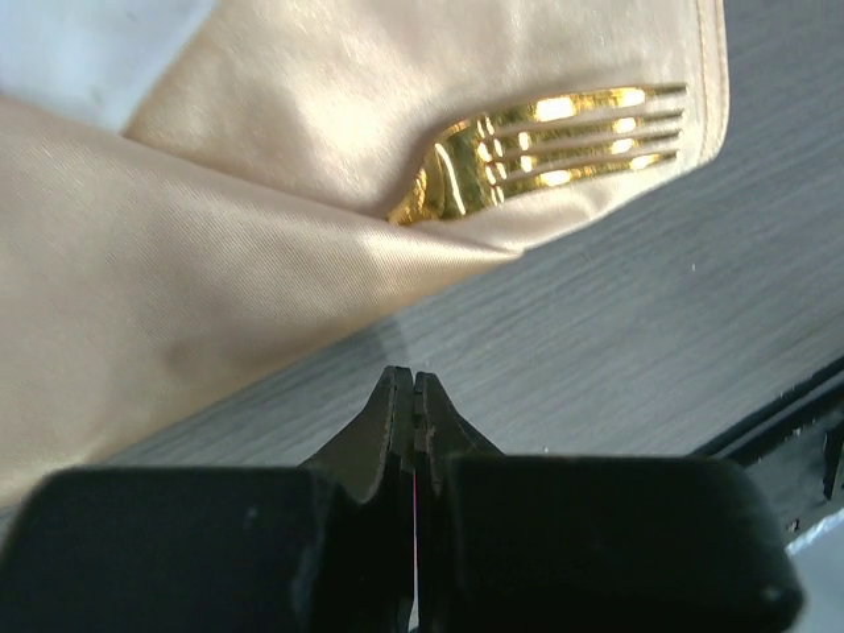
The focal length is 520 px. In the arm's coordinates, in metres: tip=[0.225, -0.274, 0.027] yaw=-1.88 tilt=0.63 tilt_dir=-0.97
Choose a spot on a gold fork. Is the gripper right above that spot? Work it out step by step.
Gold fork: at (493, 157)
Going straight down, the gripper lands at: (391, 360)
Offset right in the image ~ 0.026 m
Offset up in the image ~ 0.062 m
Image right, in the arm's axes = (cos(yaw), sin(yaw)) = (cos(-1.88), sin(-1.88)) = (-0.304, -0.953)
Image up, in the arm's axes = (-sin(yaw), cos(yaw)) = (0.953, -0.304)
Move = offset right * image right + offset up * image up = 0.026 * (-0.304, -0.953) + 0.062 * (0.953, -0.304) = (0.051, -0.044) m
Target = tip + move = (0.225, -0.274) + (0.051, -0.044) = (0.276, -0.318) m
Length of the move = sqrt(0.051**2 + (-0.044)**2) = 0.067 m
Lined up (within 0.02 m)? 0.067 >= 0.02, so no
